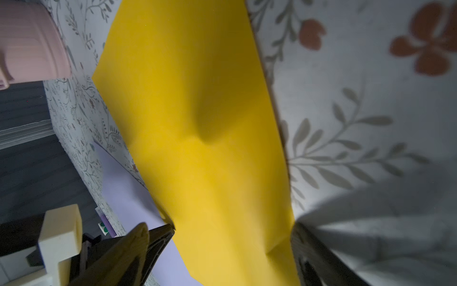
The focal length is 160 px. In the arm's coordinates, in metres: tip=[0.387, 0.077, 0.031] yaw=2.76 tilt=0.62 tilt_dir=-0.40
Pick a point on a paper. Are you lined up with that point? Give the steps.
Paper: pixel (127, 197)
Where the gripper would land if lowered straight down: (240, 207)
Error right in the image ≈ -0.242 m
Error up in the image ≈ -0.138 m, after correcting for the viewing angle (in raw pixels, the point is above the landing spot)
Image right, in the arm's axes = (cos(yaw), sin(yaw)) = (cos(2.76), sin(2.76)) = (-0.928, 0.372)
Image up, in the arm's axes = (-sin(yaw), cos(yaw)) = (-0.372, -0.928)
Move = error right × image right + error up × image up = -0.242 × (-0.928, 0.372) + (-0.138) × (-0.372, -0.928) = (0.276, 0.038) m
New position = tip + move = (0.387, 0.077) + (0.276, 0.038) = (0.663, 0.115) m
Length of the move = √(0.276² + 0.038²) = 0.279 m
Lined up (within 0.02 m)? 0.279 ≥ 0.02, so no
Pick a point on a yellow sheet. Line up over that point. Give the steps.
Yellow sheet: pixel (178, 75)
Where the gripper would land if lowered straight down: (240, 207)
Error right in the image ≈ -0.050 m
Error up in the image ≈ 0.077 m
Image right, in the arm's axes = (cos(yaw), sin(yaw)) = (cos(2.76), sin(2.76)) = (-0.928, 0.372)
Image up, in the arm's axes = (-sin(yaw), cos(yaw)) = (-0.372, -0.928)
Move = error right × image right + error up × image up = -0.050 × (-0.928, 0.372) + 0.077 × (-0.372, -0.928) = (0.018, -0.090) m
New position = tip + move = (0.387, 0.077) + (0.018, -0.090) = (0.405, -0.013) m
Length of the move = √(0.018² + (-0.090)²) = 0.092 m
Already lined up (within 0.02 m)? 0.092 ≥ 0.02, so no
